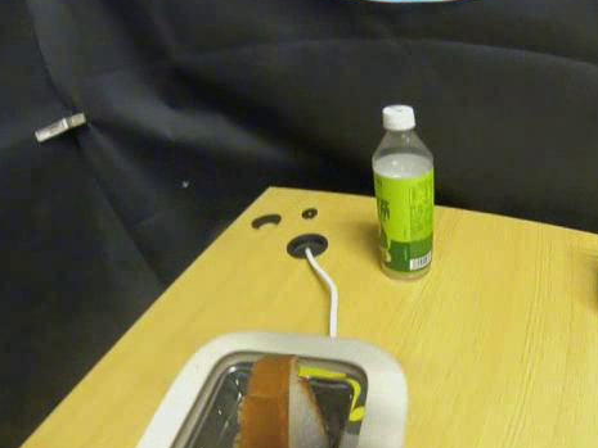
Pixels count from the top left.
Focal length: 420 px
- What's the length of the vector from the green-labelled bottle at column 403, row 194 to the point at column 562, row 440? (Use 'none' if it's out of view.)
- 304 mm
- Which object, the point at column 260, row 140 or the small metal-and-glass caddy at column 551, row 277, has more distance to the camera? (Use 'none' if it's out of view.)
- none
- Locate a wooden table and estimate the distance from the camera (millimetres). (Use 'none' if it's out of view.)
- column 529, row 424, 280 mm
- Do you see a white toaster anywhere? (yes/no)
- yes
